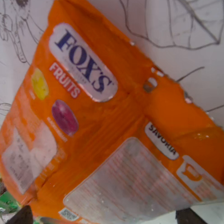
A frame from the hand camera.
Lining up with the orange packet at [102, 112] — what's the left/right and up/down move for the gripper? Tell me briefly. Translate 1mm right and 60mm up.
Does the TCP fall short of the orange packet at [102, 112] after 20mm along its heading? no
